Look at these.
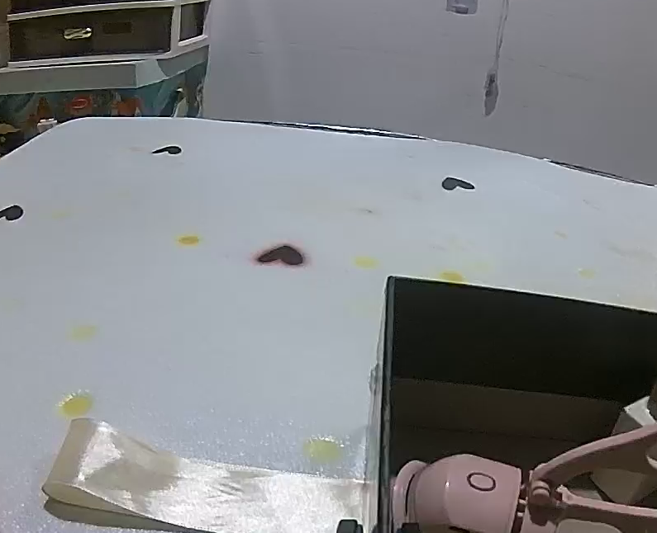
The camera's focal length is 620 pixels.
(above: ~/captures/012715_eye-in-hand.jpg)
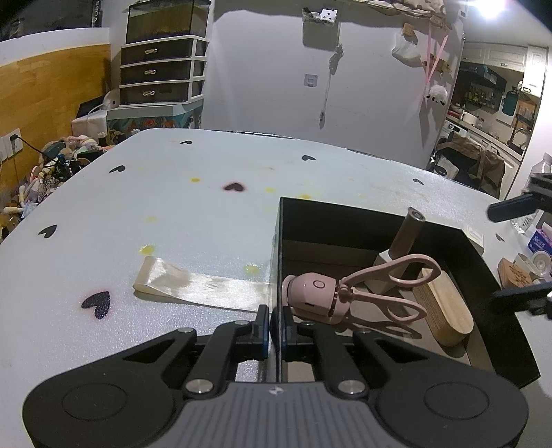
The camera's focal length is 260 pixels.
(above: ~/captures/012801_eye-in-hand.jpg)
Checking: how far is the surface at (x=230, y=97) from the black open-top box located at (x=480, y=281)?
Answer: about 117.2 centimetres
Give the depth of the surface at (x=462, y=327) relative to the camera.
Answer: about 17.8 centimetres
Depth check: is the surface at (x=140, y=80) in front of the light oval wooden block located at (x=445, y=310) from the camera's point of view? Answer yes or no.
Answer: no
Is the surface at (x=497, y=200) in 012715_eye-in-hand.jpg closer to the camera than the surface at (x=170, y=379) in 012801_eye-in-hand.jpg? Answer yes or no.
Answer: no
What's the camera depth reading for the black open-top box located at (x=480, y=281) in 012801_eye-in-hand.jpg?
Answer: about 18.6 centimetres
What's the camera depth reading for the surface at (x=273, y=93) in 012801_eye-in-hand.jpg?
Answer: about 99.1 centimetres
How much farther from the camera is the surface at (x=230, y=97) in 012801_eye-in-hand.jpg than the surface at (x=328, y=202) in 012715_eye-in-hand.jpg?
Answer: 56.3 centimetres
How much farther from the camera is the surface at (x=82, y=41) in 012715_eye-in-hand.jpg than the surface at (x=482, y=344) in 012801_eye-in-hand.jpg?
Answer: 79.6 centimetres
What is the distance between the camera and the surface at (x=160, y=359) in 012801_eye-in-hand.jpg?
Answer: about 6.9 centimetres
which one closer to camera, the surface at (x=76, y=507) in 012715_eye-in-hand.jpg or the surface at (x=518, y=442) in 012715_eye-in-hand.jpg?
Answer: the surface at (x=76, y=507) in 012715_eye-in-hand.jpg
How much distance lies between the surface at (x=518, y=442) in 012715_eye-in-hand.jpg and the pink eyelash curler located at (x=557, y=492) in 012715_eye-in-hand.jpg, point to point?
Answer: about 6.0 centimetres
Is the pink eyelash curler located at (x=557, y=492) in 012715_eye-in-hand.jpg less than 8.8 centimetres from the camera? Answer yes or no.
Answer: no
